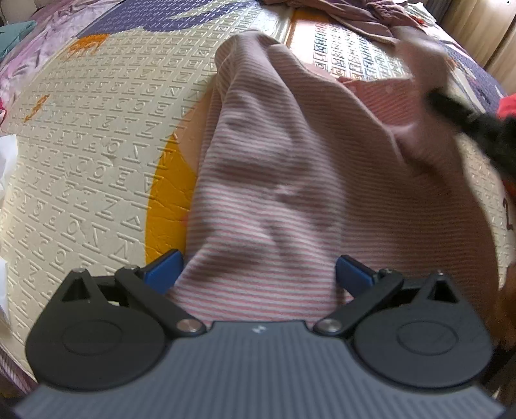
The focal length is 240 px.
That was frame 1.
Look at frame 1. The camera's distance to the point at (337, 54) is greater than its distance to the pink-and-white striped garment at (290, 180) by 0.125 m.
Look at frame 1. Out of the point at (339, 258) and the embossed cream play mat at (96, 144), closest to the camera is the point at (339, 258).
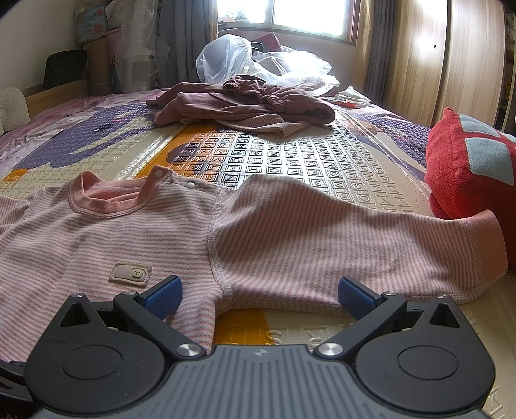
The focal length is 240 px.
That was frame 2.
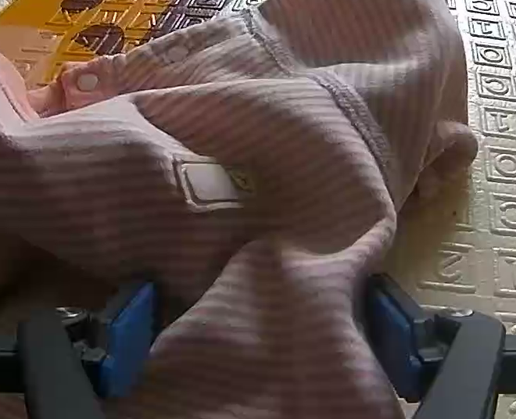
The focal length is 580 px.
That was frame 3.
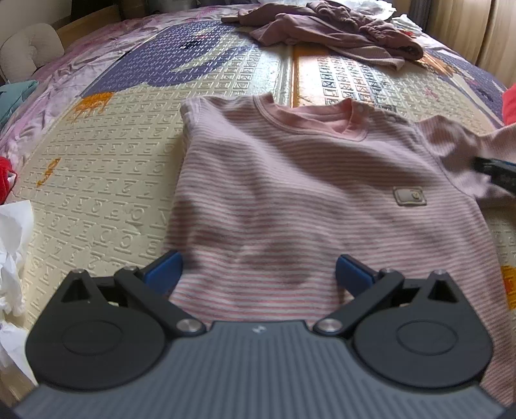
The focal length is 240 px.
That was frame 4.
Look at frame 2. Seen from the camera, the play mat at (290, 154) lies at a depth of 0.330 m.
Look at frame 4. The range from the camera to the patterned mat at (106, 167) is 0.213 m.
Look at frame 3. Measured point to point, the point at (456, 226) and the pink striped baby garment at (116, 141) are 0.114 m apart.
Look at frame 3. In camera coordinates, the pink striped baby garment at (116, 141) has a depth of 0.152 m.
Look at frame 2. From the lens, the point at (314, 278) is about 0.159 m away.
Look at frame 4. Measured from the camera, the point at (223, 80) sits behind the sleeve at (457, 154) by 0.112 m.
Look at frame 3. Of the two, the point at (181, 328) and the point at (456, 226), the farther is the point at (456, 226).
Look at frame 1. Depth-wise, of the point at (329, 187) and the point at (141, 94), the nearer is the point at (329, 187).
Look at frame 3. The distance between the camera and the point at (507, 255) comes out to 0.180 m.
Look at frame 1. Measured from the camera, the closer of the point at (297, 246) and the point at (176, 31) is the point at (297, 246).
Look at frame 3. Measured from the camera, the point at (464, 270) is 0.177 m away.
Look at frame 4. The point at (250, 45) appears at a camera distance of 0.398 m.
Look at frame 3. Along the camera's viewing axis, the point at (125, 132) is 0.155 m out.
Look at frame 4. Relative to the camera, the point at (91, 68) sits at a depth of 0.450 m.
